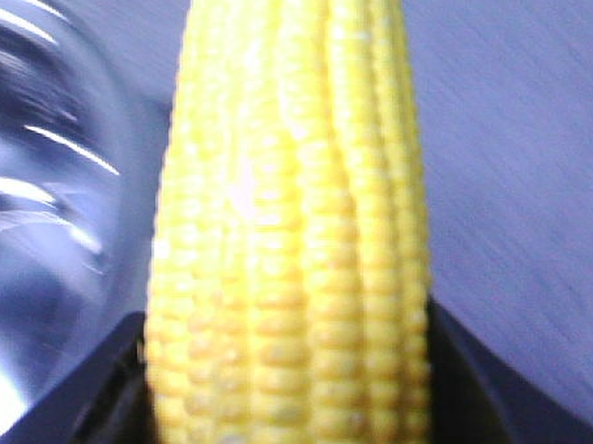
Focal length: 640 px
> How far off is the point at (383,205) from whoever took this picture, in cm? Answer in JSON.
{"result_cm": 9.0}
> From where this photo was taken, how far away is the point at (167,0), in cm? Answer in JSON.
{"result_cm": 42.0}
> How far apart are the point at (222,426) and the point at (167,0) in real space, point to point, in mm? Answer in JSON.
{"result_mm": 391}
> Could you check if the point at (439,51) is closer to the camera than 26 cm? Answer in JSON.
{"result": false}
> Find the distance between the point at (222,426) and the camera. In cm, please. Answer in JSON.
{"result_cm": 7.8}
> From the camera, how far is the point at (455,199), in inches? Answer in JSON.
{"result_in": 13.1}
